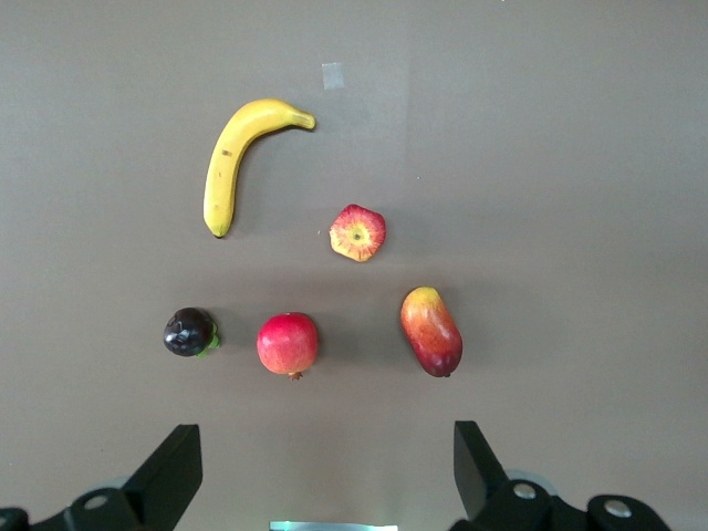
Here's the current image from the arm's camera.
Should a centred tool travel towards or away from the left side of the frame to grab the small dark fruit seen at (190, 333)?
towards
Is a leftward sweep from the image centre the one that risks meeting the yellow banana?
yes
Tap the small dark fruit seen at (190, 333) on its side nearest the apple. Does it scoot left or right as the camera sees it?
left
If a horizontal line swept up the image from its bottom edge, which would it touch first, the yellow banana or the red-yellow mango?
the red-yellow mango
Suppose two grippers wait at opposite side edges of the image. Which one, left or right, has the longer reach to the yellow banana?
right
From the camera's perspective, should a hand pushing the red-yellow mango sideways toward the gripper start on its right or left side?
right
